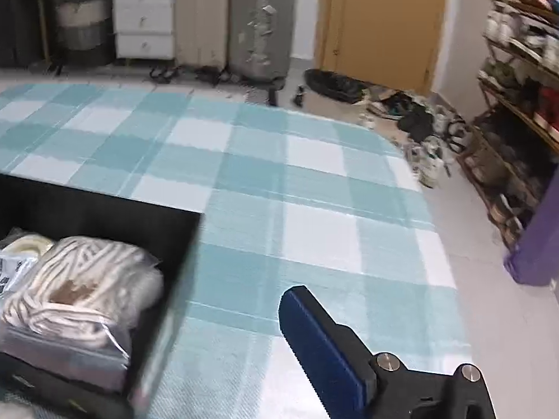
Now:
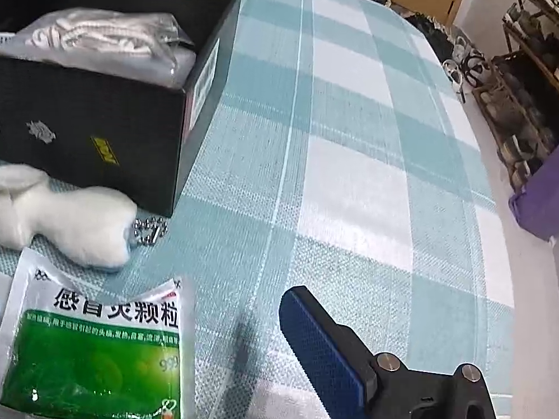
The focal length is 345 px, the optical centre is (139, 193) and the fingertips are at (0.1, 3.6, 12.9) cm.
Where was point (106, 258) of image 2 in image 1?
out of view
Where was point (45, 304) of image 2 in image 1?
out of view
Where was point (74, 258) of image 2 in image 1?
out of view
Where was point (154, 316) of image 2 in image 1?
out of view
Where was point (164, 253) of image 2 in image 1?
out of view
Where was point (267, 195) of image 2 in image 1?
[224, 411]
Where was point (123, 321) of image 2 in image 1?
out of view
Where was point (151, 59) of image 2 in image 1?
[106, 347]
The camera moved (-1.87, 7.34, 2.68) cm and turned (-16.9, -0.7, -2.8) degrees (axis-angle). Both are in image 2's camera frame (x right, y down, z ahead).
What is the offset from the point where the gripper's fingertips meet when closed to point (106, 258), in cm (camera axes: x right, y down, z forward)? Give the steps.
In image 1: out of view, so can't triangulate
Depth ≈ 13.4 cm
Right of the camera = (x - centre x) × depth / focal length = (106 - 139) × 13.4 / 345 = -1.3 cm
Down from the camera = (y - centre y) × depth / focal length = (258 - 193) × 13.4 / 345 = 2.5 cm
From the fingertips = (right, down, depth) - fingertips = (-1.3, 2.5, 13.4) - (0.1, 3.6, 12.9) = (-1.4, -1.1, 0.5) cm
Between the fingers? maybe
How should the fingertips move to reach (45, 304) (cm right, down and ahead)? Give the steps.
In image 1: out of view, so can't triangulate
Depth ≈ 11.9 cm
Right of the camera ≈ -3.5 cm
Down from the camera ≈ 4.1 cm
From the fingertips = (right, down, depth) - fingertips = (-3.5, 4.1, 11.9) - (0.1, 3.6, 12.9) = (-3.6, 0.5, -1.0) cm
Between the fingers? maybe
